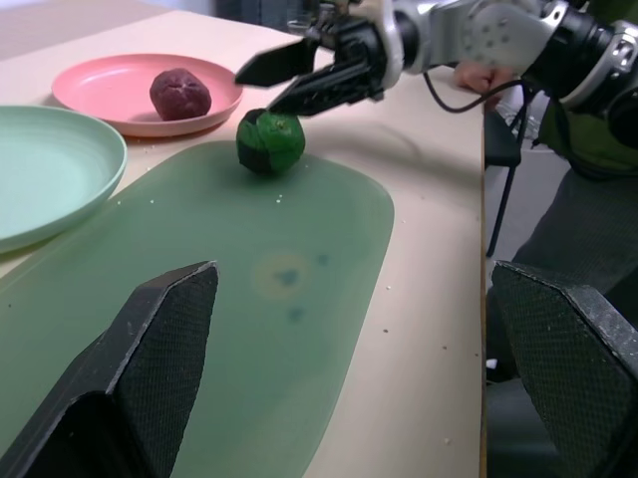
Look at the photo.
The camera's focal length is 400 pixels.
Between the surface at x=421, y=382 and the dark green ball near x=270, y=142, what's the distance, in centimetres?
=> Approx. 20.6 centimetres
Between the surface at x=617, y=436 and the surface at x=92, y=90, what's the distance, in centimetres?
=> Approx. 51.4 centimetres
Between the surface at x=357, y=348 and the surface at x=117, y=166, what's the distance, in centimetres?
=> Approx. 23.7 centimetres
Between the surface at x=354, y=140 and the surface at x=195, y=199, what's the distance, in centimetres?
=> Approx. 18.9 centimetres
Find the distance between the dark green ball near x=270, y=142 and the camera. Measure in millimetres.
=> Approx. 312 millimetres
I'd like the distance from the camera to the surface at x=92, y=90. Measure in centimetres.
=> Approx. 43.1 centimetres
